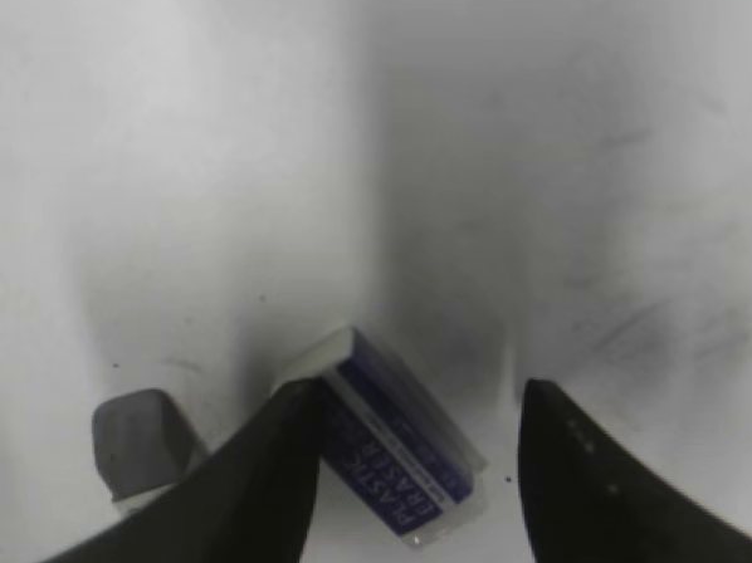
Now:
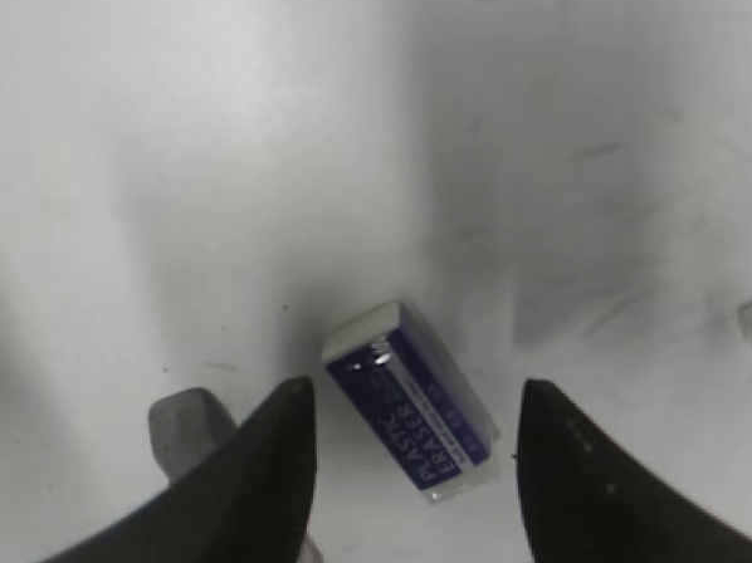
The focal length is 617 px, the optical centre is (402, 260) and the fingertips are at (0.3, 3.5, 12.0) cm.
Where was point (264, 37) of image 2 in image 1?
out of view
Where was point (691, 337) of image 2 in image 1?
[710, 358]
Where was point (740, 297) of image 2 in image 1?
out of view
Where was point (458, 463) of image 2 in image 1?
[437, 502]
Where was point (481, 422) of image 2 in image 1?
[460, 455]
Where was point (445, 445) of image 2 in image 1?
[421, 484]
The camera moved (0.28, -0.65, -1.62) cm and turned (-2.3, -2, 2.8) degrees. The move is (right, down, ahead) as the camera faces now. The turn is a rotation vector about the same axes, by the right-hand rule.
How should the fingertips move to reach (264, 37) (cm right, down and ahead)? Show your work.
Match in image 1: out of view, so can't triangulate
Depth by eye ≈ 11.8 cm
Right of the camera = (x − centre x) × depth ÷ focal length = (264 − 402) × 11.8 ÷ 617 = -2.6 cm
Down from the camera = (y − centre y) × depth ÷ focal length = (37 − 260) × 11.8 ÷ 617 = -4.3 cm
Offset = (right, down, depth) − fingertips = (-2.6, -4.3, 11.8) − (0.3, 3.5, 12.0) = (-2.9, -7.8, -0.2) cm
Would the fingertips close on that exact spot? no
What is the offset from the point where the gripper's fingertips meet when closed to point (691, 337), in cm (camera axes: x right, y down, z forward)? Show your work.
Match in image 1: (710, 358)
Lens distortion: small
Without the rotation = (710, 358) rotated by (2.3, 2, -2.8) degrees = (740, 318)
Shift in x = 740 − 691 = 49 px
Pixels from centre = 740 − 402 = 338 px
Depth = (focal length × move right − pixels from centre × move ahead) ÷ shift = (617 × 0.28 − 338 × (-1.62)) ÷ 49 = (172.76 − (-547.56)) ÷ 49 = 720.32 ÷ 49 = 14.7 cm
Right of the camera = (x − centre x) × depth ÷ focal length = (691 − 402) × 14.7 ÷ 617 = 6.9 cm
Down from the camera = (y − centre y) × depth ÷ focal length = (337 − 260) × 14.7 ÷ 617 = 1.8 cm
Offset = (right, down, depth) − fingertips = (6.9, 1.8, 14.7) − (0.3, 3.5, 12.0) = (6.6, -1.7, 2.7) cm
Would the fingertips close on that exact spot? no
